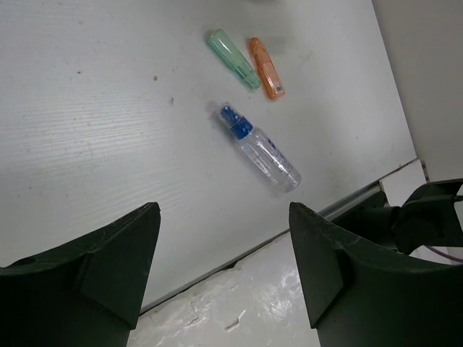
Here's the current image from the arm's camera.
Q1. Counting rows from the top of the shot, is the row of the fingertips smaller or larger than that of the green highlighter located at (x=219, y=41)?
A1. larger

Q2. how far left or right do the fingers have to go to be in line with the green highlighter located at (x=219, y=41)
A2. left: 1.0 cm

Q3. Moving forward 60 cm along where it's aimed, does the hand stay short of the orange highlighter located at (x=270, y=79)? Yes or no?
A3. no

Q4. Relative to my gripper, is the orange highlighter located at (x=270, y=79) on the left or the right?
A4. right

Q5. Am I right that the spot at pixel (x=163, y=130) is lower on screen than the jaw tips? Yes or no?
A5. no

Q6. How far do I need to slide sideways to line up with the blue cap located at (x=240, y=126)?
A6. right: 1.4 cm

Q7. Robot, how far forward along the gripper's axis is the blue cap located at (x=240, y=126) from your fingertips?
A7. 16.2 cm

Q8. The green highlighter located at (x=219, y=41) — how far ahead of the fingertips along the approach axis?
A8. 25.2 cm

